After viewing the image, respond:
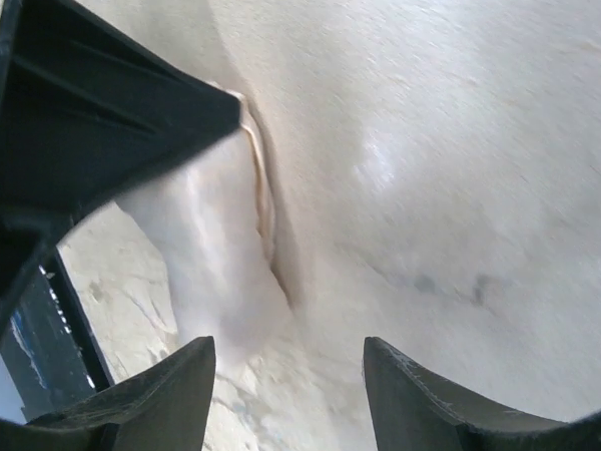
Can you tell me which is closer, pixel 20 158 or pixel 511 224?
pixel 20 158

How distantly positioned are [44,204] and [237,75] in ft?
0.30

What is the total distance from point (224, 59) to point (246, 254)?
80 millimetres

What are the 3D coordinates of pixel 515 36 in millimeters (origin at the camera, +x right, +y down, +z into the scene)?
(64, -56, 130)

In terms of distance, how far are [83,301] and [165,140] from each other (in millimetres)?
191

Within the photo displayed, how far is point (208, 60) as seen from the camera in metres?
0.18

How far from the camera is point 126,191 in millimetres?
138

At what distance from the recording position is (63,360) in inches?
12.59

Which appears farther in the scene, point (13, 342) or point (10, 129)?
point (13, 342)

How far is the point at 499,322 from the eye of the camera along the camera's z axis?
6.25 inches

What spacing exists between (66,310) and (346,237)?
9.13 inches

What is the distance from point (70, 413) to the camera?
7.4cm

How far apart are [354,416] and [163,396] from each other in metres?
0.14

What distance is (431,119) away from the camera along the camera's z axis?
0.15 metres

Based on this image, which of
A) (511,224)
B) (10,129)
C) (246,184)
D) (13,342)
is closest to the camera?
(10,129)

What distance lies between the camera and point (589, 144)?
0.13 m

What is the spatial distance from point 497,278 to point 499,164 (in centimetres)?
4.0

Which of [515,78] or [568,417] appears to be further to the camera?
[568,417]

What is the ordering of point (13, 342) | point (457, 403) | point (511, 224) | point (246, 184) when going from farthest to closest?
point (13, 342), point (246, 184), point (511, 224), point (457, 403)

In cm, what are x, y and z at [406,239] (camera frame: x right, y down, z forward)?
(4.0, 0.5, 16.6)

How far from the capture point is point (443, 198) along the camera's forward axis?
0.15 meters

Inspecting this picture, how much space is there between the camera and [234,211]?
0.547 ft

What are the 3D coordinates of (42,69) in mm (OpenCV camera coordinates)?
(-71, -43, 119)
